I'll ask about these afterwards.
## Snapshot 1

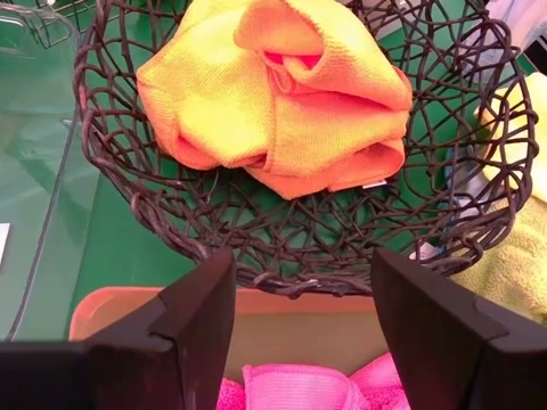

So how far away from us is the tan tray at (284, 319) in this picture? I'd say 288 millimeters.
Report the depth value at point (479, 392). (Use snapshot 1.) The camera is 62 millimeters from point (479, 392).
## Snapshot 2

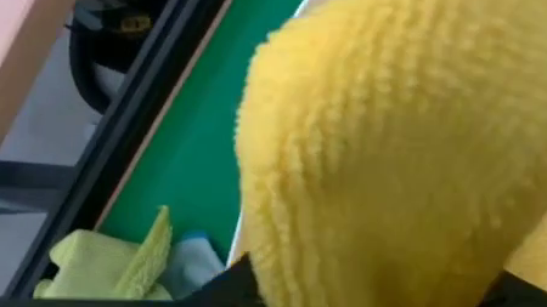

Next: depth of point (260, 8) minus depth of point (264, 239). The gap is 172 millimeters.
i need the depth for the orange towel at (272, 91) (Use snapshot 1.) That's 256 millimeters.
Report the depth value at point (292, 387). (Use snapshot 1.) 248 millimeters or so.
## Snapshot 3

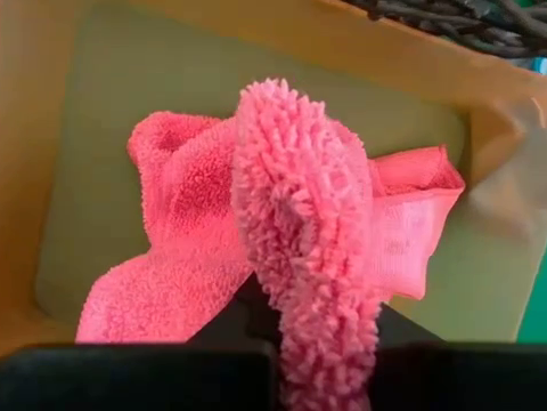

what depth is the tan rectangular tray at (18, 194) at 151 millimeters, roughly.
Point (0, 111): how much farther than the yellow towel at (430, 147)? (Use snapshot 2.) Something like 237 millimeters.
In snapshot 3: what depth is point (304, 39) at 188 millimeters, roughly.
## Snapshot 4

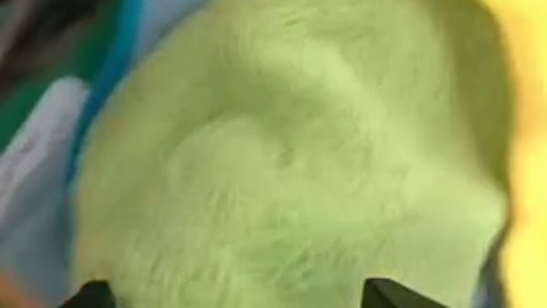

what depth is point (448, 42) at The camera is 171 millimeters from point (448, 42).
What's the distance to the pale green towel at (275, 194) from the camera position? Looks like 131 millimeters.
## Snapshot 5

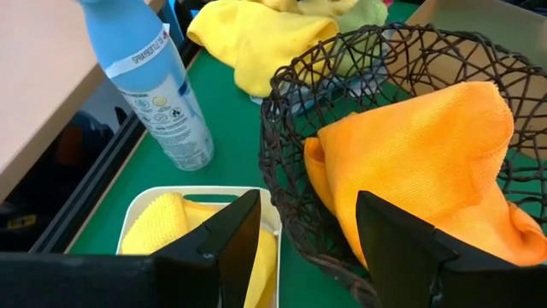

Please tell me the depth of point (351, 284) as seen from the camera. About 187 millimeters.
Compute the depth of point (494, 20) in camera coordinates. 421 millimeters from the camera.
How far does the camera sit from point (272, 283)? The camera is 244 millimeters from point (272, 283).
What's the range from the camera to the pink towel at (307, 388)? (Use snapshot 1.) Maybe 250 millimeters.
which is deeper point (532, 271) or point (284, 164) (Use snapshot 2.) Probably point (532, 271).
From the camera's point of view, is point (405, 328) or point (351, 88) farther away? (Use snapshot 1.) The farther one is point (351, 88).
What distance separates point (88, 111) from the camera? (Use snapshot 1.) Looks like 206 millimeters.
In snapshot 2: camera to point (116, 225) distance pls Maybe 264 millimeters.
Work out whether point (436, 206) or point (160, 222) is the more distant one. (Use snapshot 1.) Point (436, 206), I'd say.
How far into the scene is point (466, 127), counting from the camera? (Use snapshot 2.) The camera is 65 millimeters from point (466, 127).
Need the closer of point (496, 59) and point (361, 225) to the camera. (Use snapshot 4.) Point (361, 225).
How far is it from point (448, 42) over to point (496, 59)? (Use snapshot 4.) approx 12 millimeters
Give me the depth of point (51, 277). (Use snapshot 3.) Point (51, 277) sits about 188 millimeters away.
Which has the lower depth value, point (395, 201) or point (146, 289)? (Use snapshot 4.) Point (146, 289) is closest.
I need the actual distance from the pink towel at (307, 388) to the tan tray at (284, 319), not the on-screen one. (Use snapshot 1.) It comes to 54 millimeters.
